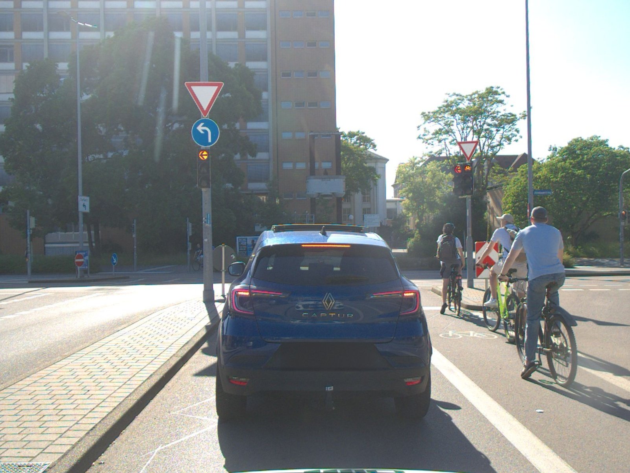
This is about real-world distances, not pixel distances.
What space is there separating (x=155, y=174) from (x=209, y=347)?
43686 millimetres

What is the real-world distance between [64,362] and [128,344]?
3.75 feet

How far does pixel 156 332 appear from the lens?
9308 mm

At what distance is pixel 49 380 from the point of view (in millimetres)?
6281

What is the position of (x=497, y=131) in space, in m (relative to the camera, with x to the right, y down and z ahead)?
(18.59, -10.18, 64.66)

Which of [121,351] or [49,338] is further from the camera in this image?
[49,338]

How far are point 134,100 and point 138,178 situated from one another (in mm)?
5876

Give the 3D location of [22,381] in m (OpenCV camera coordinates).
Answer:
(-2.83, 1.34, 6.19)

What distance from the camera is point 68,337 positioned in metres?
9.81

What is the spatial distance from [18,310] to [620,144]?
4232 centimetres

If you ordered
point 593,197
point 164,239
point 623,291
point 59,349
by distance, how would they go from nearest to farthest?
point 59,349 < point 623,291 < point 593,197 < point 164,239

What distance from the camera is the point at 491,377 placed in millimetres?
7040

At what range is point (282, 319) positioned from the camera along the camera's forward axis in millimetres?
4894

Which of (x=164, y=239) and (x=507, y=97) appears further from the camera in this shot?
(x=507, y=97)

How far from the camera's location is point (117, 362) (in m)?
7.08

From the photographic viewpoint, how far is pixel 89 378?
6.38 metres

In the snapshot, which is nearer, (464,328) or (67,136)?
(464,328)

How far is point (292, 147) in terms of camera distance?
79.5 m

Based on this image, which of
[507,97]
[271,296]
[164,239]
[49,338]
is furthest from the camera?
[507,97]

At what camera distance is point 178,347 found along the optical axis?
26.3 ft

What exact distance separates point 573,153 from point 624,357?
4000 centimetres

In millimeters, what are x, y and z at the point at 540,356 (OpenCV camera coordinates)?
(2475, 1253, 6965)

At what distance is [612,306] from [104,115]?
43.6 metres
